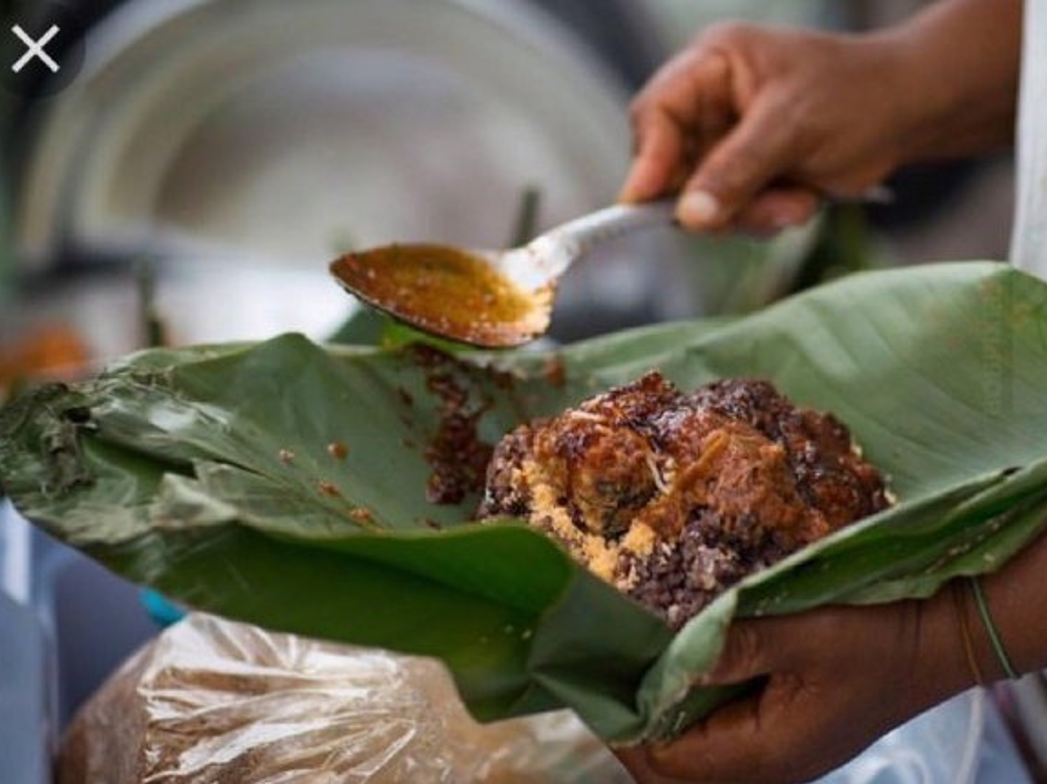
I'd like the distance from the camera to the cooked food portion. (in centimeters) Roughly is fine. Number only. 85
